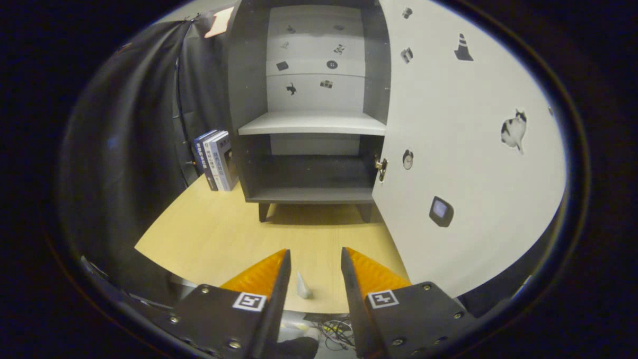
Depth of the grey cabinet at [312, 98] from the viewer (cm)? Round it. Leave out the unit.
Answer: 55
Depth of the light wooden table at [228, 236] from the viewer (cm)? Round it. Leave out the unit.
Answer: 43
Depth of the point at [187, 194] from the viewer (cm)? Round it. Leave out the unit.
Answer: 59
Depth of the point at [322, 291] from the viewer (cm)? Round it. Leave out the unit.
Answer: 30
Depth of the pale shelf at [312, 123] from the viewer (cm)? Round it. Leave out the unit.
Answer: 36
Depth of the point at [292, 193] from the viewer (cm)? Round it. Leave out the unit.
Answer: 44
